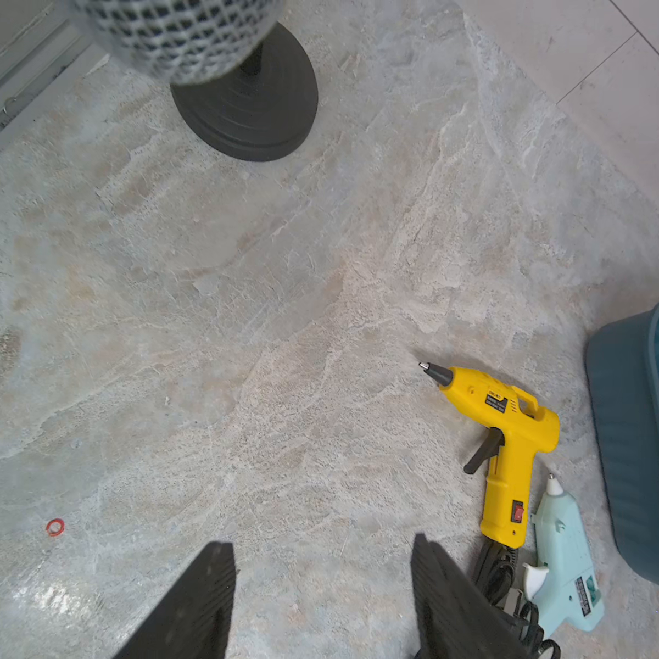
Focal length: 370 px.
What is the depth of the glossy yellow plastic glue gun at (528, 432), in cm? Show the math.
Physical size ~ 7.6 cm
Endpoints: (475, 453), (559, 421)
Size in the image = sqrt((559 - 475)**2 + (453 - 421)**2) = 90 px
Depth = focal length * physical size / size in the image = 370 * 7.6 / 90 = 31.2 cm
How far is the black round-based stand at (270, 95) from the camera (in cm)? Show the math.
Physical size ~ 10.3 cm
Endpoints: (200, 137), (313, 71)
Size in the image = sqrt((313 - 200)**2 + (137 - 71)**2) = 131 px
Depth = focal length * physical size / size in the image = 370 * 10.3 / 131 = 29.1 cm
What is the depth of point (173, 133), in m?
0.266
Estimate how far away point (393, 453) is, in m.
0.283
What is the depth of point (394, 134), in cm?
32.4
